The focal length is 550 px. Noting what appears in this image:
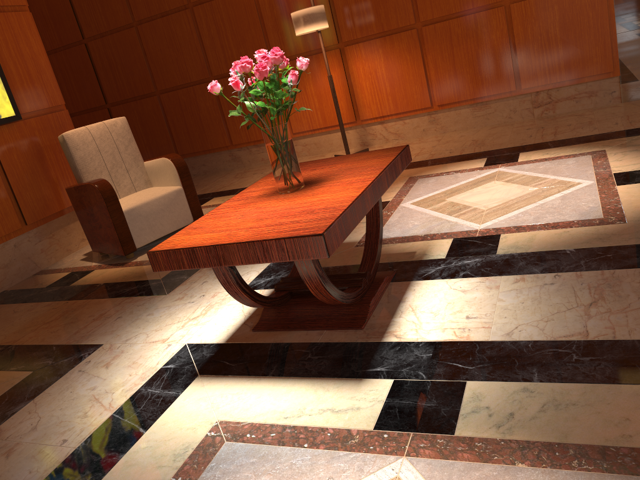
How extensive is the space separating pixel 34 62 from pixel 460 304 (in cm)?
394

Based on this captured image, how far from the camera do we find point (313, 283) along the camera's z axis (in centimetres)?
202

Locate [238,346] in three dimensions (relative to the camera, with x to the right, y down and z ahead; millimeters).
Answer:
(-341, 538, 2316)

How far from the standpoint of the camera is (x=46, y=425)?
6.86ft

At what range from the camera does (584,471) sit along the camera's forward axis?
130 cm

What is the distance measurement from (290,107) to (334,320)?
910 millimetres

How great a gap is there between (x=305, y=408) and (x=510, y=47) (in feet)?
14.0

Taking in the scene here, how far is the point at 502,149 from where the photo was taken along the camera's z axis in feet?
14.3

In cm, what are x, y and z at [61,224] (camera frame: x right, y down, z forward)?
(-212, 5, 453)

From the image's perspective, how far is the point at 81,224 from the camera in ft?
13.9

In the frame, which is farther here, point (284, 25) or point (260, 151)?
point (260, 151)

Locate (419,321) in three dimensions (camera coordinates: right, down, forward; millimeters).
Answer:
(384, 402, 2144)

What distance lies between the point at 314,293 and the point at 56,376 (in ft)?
4.23

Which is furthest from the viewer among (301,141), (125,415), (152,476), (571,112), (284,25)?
(301,141)

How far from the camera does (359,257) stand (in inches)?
115

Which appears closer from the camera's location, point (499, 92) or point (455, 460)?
point (455, 460)

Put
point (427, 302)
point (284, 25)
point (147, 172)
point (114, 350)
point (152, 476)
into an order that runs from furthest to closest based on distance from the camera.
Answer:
point (284, 25), point (147, 172), point (114, 350), point (427, 302), point (152, 476)

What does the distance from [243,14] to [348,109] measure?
1.50m

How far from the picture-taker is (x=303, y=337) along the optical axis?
225 centimetres

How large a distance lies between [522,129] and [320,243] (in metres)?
3.70

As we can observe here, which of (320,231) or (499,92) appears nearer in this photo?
(320,231)

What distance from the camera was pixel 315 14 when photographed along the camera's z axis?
4742 mm

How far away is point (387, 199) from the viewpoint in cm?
382
